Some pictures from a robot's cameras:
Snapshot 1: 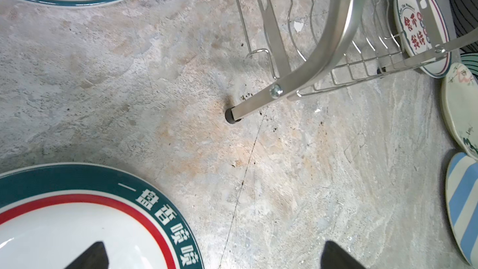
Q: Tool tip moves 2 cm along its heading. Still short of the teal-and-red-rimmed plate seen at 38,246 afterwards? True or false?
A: True
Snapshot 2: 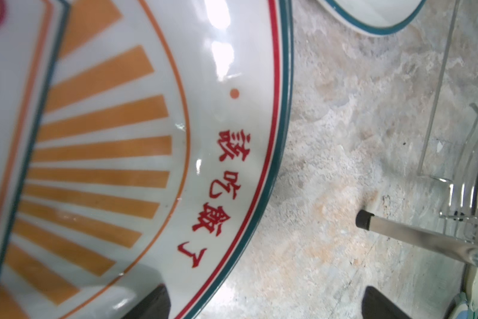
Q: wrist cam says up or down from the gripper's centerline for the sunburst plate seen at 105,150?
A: Up
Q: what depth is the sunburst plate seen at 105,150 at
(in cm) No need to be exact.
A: 8 cm
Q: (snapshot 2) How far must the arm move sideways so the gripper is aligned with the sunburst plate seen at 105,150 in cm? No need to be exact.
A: 6 cm left
